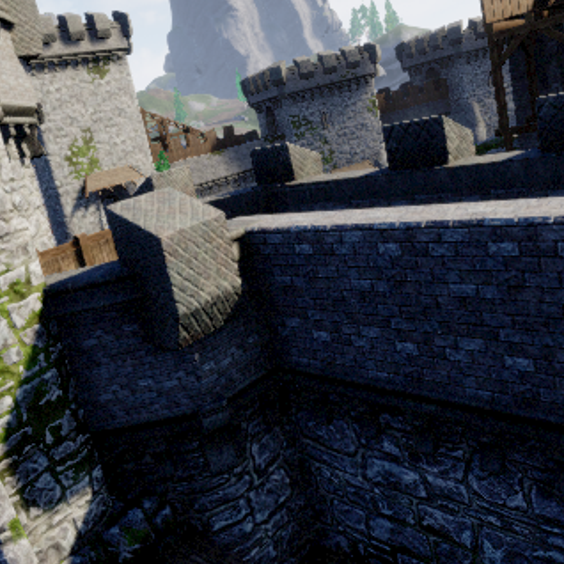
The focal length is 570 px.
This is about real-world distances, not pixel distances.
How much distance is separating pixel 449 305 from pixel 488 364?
875 millimetres

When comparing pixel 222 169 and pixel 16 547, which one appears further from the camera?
pixel 222 169

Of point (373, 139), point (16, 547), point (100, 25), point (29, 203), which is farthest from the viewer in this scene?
point (373, 139)

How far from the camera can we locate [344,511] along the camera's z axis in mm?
11570

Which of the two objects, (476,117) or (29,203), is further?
(476,117)

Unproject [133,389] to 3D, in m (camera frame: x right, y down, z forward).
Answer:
(-2.47, 1.73, 9.17)

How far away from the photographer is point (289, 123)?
5649 cm

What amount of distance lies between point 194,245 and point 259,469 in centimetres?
502

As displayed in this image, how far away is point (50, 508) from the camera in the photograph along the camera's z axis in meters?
8.68

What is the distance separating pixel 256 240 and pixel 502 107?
1841 cm

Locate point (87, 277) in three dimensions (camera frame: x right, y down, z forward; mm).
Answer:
(-3073, -83, 8563)

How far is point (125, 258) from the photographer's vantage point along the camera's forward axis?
8.56 m

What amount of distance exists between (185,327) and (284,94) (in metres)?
50.5

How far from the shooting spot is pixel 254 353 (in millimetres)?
10157

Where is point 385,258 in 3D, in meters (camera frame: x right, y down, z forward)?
(1.39, -0.37, 8.27)

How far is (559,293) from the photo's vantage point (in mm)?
6999

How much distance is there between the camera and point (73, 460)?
8.94 metres

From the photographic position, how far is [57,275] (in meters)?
9.18

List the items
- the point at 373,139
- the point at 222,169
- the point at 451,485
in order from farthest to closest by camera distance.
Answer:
the point at 373,139 → the point at 222,169 → the point at 451,485

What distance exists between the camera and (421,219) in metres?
7.88

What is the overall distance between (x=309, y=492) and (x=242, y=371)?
144 inches

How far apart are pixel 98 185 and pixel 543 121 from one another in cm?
3859

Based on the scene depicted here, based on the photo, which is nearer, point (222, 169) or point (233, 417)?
point (233, 417)
